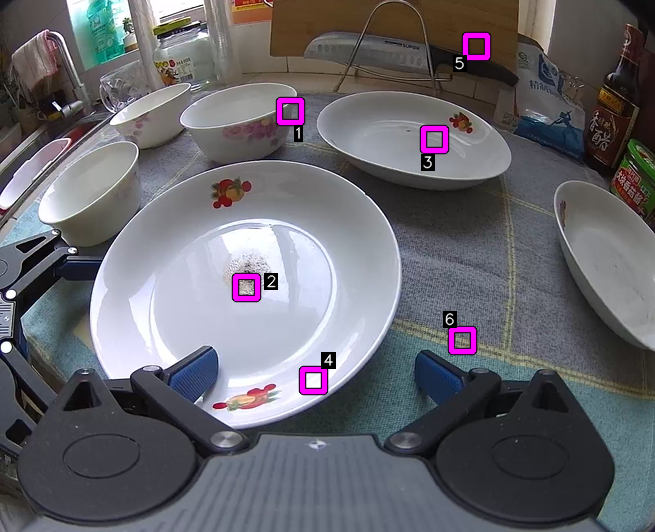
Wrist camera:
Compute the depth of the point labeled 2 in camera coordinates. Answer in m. It's 0.178 m away.
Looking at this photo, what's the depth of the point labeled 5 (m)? Close to 0.276 m.
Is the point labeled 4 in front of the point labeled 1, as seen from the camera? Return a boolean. True
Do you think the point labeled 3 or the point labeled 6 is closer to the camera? Pretty sure it's the point labeled 6.
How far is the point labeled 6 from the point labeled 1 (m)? It's about 0.226 m.
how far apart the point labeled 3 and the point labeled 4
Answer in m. I'd say 0.269 m.
